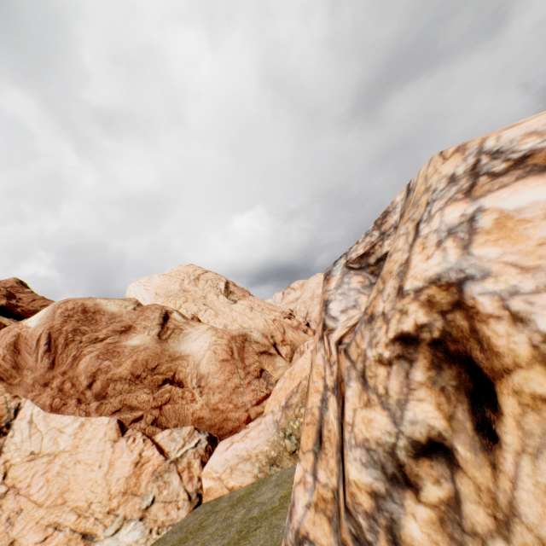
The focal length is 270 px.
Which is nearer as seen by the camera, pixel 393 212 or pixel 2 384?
pixel 393 212

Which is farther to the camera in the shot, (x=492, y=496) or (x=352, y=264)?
(x=352, y=264)

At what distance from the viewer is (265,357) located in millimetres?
21344

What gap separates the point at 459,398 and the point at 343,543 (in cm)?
328

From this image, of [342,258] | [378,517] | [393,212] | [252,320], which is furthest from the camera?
[252,320]

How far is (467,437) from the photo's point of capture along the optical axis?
3023mm

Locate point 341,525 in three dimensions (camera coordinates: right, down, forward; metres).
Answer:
(1.11, 4.06, 4.40)

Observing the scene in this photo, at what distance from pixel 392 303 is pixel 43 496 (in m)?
17.0

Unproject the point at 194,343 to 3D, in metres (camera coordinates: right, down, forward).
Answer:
(-5.53, 4.93, 19.12)

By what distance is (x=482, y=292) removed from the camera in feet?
9.96

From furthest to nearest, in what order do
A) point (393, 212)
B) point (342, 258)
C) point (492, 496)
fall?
point (342, 258) > point (393, 212) > point (492, 496)

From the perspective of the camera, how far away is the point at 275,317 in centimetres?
2866

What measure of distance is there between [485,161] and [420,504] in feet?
14.9

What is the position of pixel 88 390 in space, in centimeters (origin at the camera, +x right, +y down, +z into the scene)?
(-1080, 686, 1597)

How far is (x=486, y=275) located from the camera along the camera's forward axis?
9.87ft

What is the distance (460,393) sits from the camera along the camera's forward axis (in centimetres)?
316

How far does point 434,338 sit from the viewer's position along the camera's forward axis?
11.5 feet

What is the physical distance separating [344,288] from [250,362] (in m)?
14.5

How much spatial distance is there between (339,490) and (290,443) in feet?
30.5

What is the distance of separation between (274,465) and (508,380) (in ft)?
43.5

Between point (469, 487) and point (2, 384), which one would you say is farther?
point (2, 384)

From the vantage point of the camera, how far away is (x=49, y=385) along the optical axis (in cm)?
1580

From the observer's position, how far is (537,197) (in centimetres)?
293
